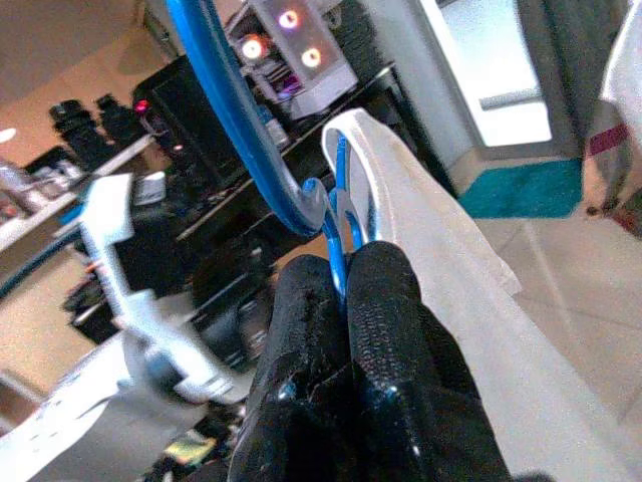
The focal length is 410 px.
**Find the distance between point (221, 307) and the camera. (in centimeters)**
15.7 cm.

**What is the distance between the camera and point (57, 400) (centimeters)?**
19.9 cm.

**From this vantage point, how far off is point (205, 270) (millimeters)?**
176 mm.

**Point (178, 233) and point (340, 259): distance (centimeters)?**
7.8 cm.

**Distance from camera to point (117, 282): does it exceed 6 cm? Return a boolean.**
True

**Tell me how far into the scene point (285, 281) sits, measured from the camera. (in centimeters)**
8.2 cm.

